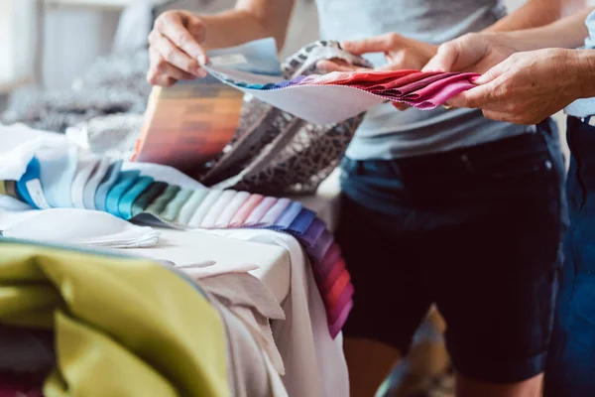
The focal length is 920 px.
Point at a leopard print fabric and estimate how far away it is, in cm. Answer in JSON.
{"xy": [285, 139], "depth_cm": 142.7}
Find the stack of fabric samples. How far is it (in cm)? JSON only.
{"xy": [378, 83], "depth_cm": 118.0}
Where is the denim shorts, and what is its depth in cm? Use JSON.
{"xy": [460, 249], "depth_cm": 154.6}
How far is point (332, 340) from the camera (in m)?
1.30
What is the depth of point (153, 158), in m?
1.41
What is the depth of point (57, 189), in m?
1.26
